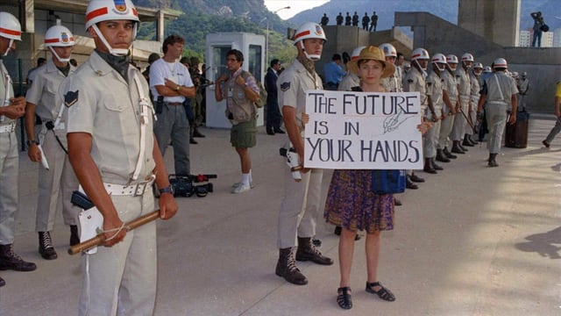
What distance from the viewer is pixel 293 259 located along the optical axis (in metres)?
5.00

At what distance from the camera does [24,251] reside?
5.61 meters

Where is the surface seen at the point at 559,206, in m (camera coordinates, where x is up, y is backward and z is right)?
(-0.67, -8.15, 3.85)

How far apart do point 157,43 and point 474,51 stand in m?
25.3

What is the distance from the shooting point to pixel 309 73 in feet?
16.6

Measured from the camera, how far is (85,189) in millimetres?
2850

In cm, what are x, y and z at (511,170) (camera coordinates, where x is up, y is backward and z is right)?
(-24, -1108, 434)

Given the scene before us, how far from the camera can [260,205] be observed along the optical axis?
775 centimetres

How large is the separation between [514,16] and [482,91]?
28.4 m

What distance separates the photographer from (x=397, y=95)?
4457 mm

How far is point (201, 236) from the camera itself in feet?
20.5

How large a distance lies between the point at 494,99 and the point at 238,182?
5415 millimetres

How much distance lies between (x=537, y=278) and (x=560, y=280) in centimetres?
19

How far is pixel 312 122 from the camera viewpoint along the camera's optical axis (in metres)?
4.48

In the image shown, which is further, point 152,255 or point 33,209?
point 33,209

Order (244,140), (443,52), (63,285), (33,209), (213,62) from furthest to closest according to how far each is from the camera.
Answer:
(443,52) > (213,62) > (244,140) > (33,209) > (63,285)

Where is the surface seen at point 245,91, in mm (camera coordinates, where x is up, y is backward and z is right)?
(951, -8477, -497)

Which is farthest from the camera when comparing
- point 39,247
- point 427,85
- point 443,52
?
point 443,52

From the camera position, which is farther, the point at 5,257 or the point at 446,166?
the point at 446,166

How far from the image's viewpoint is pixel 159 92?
299 inches

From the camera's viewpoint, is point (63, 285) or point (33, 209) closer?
point (63, 285)

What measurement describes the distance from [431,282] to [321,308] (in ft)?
3.76

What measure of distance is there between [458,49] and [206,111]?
19629 millimetres
